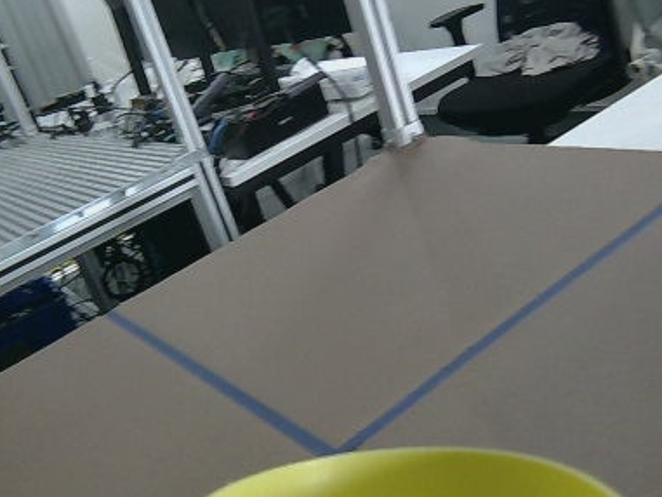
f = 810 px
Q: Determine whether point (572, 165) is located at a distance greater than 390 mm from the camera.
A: yes
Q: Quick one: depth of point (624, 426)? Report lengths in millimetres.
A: roughly 394 mm
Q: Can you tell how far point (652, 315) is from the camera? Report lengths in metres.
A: roughly 0.472 m
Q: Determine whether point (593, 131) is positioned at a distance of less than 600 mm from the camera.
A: no
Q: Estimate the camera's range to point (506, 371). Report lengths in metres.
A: roughly 0.470 m
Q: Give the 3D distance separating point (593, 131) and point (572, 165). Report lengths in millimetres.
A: roughly 427 mm
